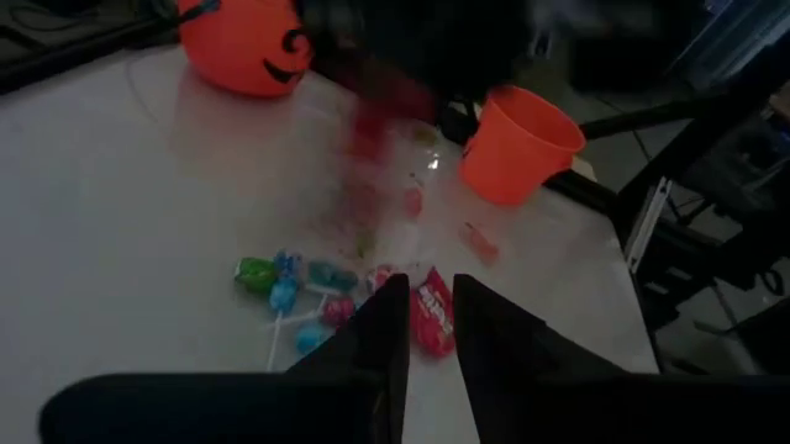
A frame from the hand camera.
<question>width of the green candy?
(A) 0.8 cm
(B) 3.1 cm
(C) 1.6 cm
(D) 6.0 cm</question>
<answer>B</answer>
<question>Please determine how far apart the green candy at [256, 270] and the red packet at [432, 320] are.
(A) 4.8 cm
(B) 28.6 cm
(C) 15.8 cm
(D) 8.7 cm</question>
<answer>C</answer>
